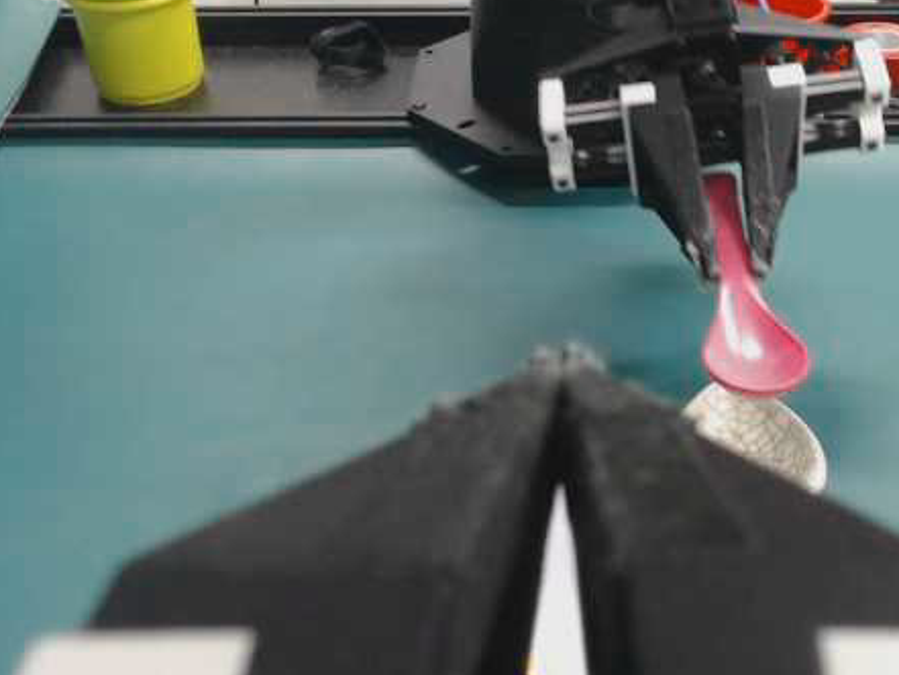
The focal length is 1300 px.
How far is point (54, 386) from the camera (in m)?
0.583
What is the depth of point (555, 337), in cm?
61.1
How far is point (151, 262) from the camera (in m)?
0.661
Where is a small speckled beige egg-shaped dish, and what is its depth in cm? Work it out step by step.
Position in the image: (761, 431)
Edges: (697, 395), (826, 461)
Size in the image = √((826 − 697)² + (461 − 395)²) = 145 px
Physical size ≈ 6.0 cm
Depth = focal length × physical size / size in the image = 1300 × 6.0 / 145 = 53.8 cm
